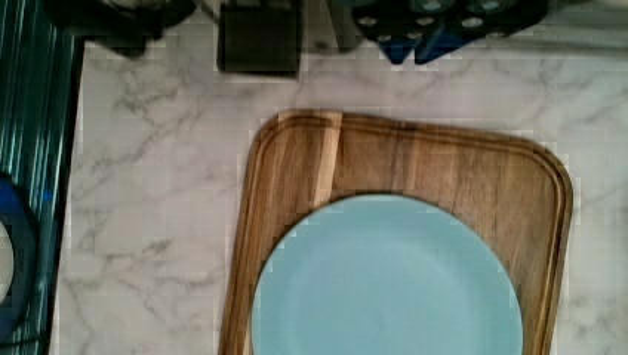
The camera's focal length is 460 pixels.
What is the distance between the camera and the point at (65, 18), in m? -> 0.328 metres.
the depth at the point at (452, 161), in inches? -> 17.4 inches.
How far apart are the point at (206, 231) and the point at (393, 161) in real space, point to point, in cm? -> 21.1 centimetres.
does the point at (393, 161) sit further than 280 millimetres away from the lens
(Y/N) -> Y.
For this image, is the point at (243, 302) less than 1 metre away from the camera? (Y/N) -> Y.
